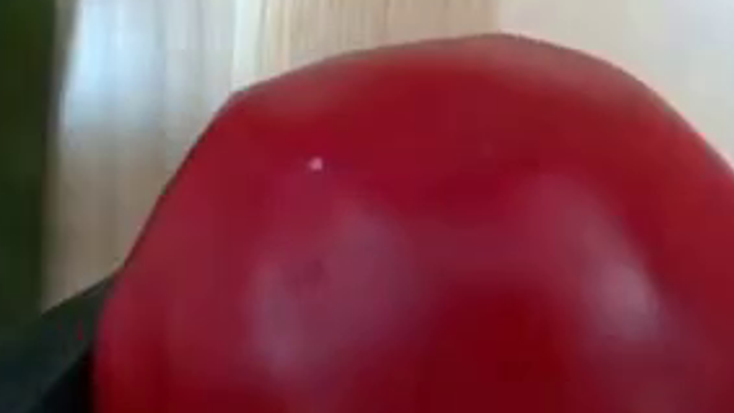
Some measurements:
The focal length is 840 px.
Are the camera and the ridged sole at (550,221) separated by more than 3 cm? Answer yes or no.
I don't see the ridged sole anywhere in the frame.

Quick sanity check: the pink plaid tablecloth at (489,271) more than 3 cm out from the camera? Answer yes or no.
This image doesn't seem to have a pink plaid tablecloth in it.

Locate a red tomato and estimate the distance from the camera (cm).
(449,325), 6 cm

